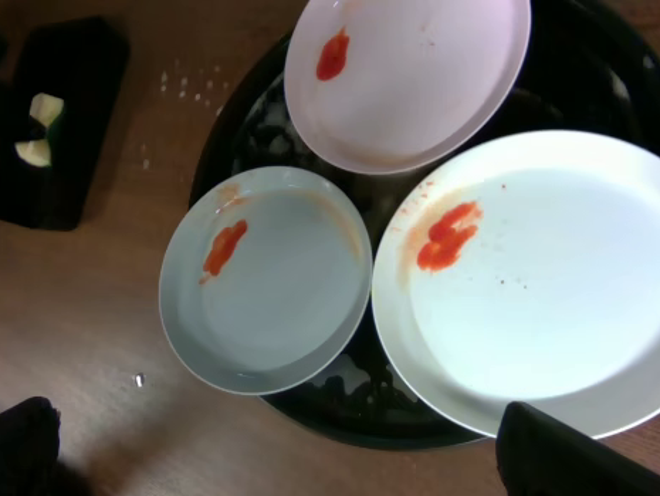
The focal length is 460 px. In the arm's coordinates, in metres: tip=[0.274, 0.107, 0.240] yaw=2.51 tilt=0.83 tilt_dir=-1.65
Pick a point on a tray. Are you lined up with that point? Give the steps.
Tray: at (594, 84)
Going straight down, the gripper lands at: (460, 391)
Error right in the image ≈ 0.098 m
Error up in the image ≈ 0.192 m
Image right, in the arm's axes = (cos(yaw), sin(yaw)) = (cos(2.51), sin(2.51)) = (-0.807, 0.590)
Image up, in the arm's axes = (-sin(yaw), cos(yaw)) = (-0.590, -0.807)
Move = error right · image right + error up · image up = 0.098 · (-0.807, 0.590) + 0.192 · (-0.590, -0.807) = (-0.192, -0.097) m
Target = tip + move = (0.274, 0.107) + (-0.192, -0.097) = (0.082, 0.010) m
Length of the move = √((-0.192)² + (-0.097)²) = 0.215 m
Lined up (within 0.02 m)? 0.215 ≥ 0.02, so no
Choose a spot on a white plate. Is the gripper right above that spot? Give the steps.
White plate: at (261, 319)
Going straight down, the gripper lands at: (460, 391)
Error right in the image ≈ -0.152 m
Error up in the image ≈ 0.055 m
Image right, in the arm's axes = (cos(yaw), sin(yaw)) = (cos(2.51), sin(2.51)) = (-0.807, 0.590)
Image up, in the arm's axes = (-sin(yaw), cos(yaw)) = (-0.590, -0.807)
Move = error right · image right + error up · image up = -0.152 · (-0.807, 0.590) + 0.055 · (-0.590, -0.807) = (0.090, -0.134) m
Target = tip + move = (0.274, 0.107) + (0.090, -0.134) = (0.364, -0.027) m
Length of the move = √(0.090² + (-0.134)²) = 0.161 m
Lined up (within 0.02 m)? 0.161 ≥ 0.02, so no
